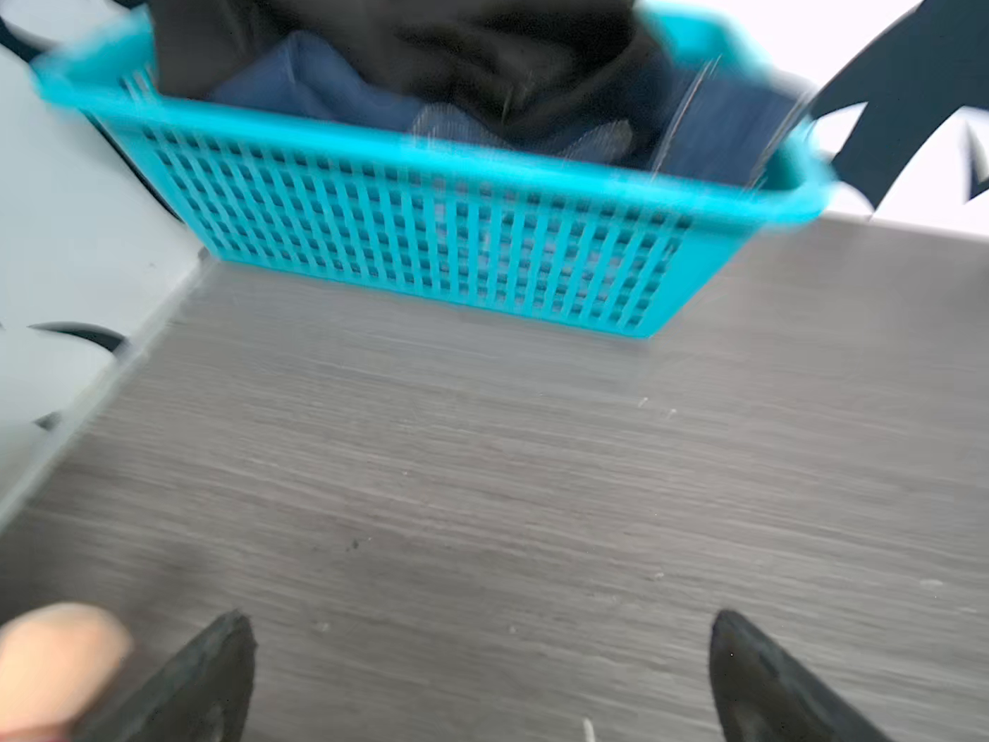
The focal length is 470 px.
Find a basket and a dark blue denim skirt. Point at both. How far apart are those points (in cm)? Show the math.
Basket: pixel (439, 225), depth ~ 23.0 cm
Dark blue denim skirt: pixel (309, 76), depth ~ 19.6 cm
Gap across the image ~ 7.0 cm
Depth gap = 23.0 - 19.6 = 3.4 cm
Total distance = sqrt(gap across the image**2 + depth gap**2) = sqrt(7.0**2 + 3.4**2) = 7.8 cm
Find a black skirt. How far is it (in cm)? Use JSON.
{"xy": [439, 18], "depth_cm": 21.8}
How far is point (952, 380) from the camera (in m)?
0.279
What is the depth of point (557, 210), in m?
0.205
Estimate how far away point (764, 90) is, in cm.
18.9
